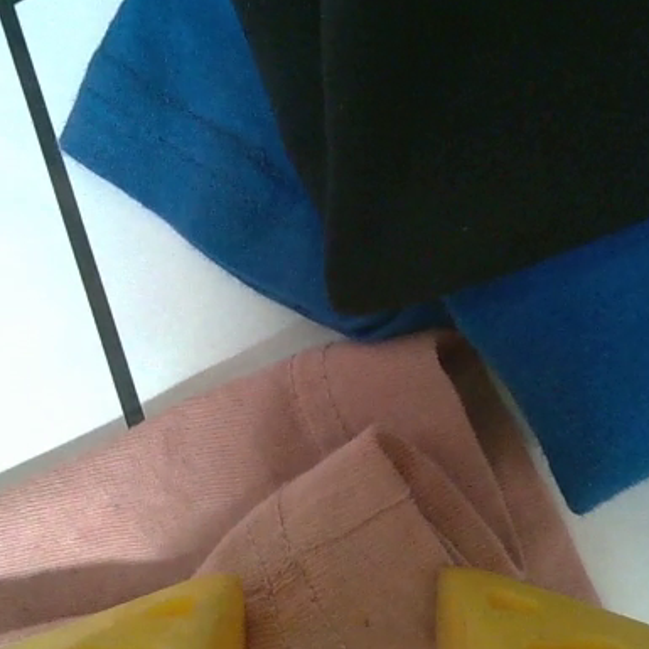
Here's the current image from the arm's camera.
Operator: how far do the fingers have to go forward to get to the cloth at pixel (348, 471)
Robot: 0.9 cm.
